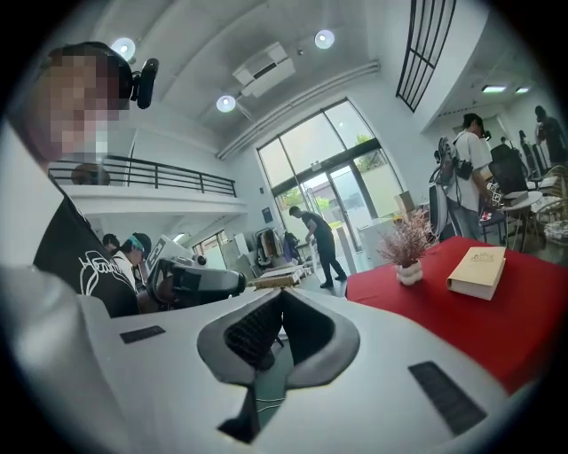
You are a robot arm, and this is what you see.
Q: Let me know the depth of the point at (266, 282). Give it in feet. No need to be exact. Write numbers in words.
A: Ten feet
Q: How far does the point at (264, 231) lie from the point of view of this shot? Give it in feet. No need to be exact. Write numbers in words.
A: Twelve feet
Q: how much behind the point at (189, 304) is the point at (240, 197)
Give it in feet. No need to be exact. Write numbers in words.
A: Fourteen feet
